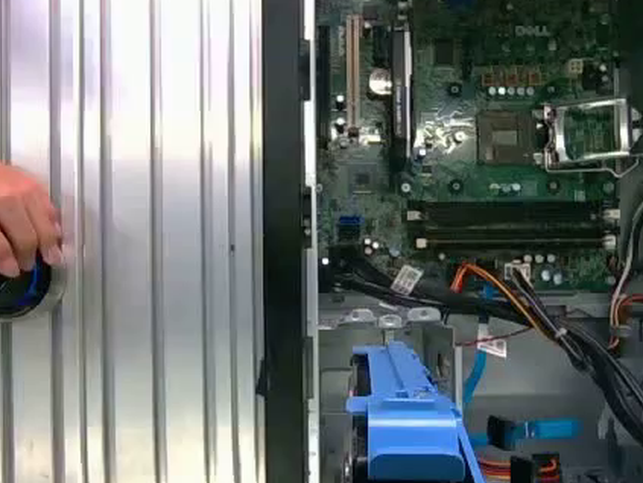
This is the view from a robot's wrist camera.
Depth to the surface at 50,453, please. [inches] 18.8 inches.
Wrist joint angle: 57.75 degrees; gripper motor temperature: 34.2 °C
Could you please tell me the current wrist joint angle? The wrist joint angle is 57.75 degrees.
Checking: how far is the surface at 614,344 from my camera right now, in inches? 16.5 inches.
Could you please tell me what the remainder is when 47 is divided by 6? The remainder is 5.
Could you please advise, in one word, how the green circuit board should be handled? Carefully
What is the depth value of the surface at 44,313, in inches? 19.0 inches.
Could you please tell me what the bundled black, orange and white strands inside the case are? They are cables inside the computer.
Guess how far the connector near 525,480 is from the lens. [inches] 11.1 inches.
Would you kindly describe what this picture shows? A hand holds a dark round object over a ridged metallic surface on the left, while an open computer case with a green circuit board, cables and a blue plastic part is on the right.
